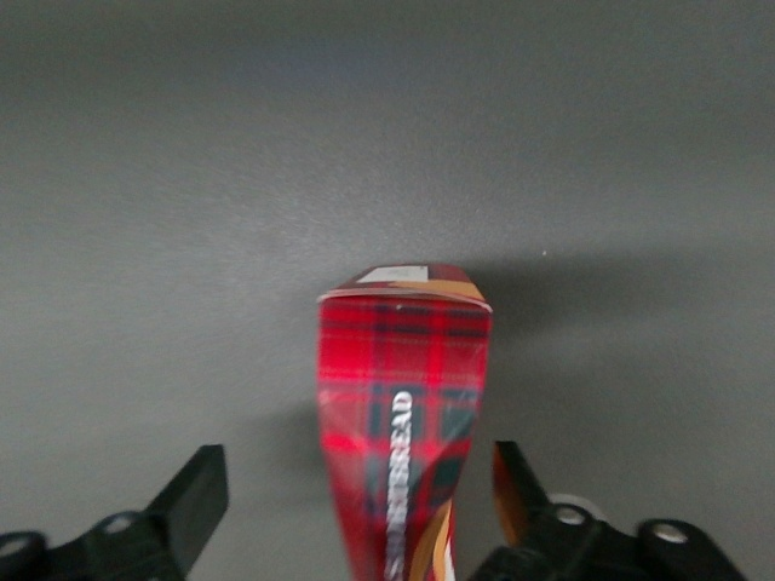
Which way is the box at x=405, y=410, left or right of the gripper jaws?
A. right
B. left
A. right
